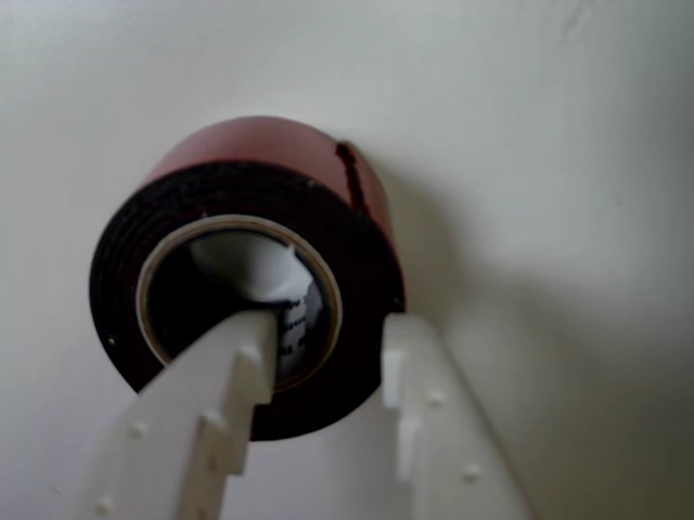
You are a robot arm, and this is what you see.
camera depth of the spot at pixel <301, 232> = 90 millimetres
